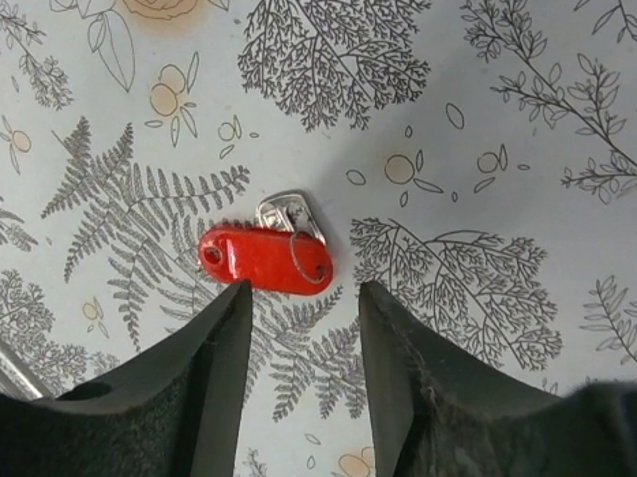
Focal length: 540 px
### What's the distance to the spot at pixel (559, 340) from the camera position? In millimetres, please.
168 mm

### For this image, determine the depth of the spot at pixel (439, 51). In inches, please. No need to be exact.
6 in

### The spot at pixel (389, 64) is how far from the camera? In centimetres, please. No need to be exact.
15 cm

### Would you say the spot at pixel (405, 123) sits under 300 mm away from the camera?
yes

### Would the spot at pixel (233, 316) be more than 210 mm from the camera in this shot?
no

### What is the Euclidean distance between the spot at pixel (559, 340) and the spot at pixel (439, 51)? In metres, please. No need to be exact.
0.10 m

